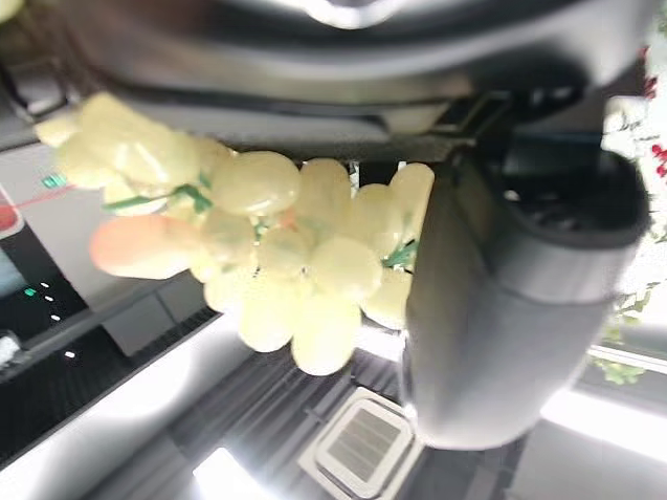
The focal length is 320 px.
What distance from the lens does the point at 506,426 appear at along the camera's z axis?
7.0 cm

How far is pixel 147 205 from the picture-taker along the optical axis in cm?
10.2

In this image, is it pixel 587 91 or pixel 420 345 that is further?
pixel 420 345

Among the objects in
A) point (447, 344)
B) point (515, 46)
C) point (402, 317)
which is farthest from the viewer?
point (402, 317)

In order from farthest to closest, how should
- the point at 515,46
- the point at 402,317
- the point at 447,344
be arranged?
1. the point at 402,317
2. the point at 447,344
3. the point at 515,46

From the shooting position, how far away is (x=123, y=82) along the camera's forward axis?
0.056 m

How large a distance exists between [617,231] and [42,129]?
0.575 ft

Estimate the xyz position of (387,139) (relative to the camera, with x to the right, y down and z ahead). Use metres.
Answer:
(0.012, -0.023, 0.068)

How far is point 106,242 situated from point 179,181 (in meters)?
0.042

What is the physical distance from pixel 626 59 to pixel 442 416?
0.250 feet

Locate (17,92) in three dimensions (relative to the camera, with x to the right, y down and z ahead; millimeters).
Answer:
(-125, -62, 133)

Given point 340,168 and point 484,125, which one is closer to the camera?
point 484,125

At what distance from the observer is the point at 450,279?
63 mm

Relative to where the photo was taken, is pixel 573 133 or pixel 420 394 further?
pixel 420 394

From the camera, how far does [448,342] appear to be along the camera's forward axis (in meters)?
0.065

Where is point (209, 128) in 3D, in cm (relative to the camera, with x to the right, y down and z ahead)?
(-2.5, -2.5, 6.8)

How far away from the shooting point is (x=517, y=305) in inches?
2.06

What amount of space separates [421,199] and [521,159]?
0.159 ft

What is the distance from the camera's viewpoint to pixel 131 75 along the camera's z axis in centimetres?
5.4

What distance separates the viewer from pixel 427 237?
0.067 m

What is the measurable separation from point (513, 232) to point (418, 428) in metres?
0.064

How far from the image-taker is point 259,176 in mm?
90
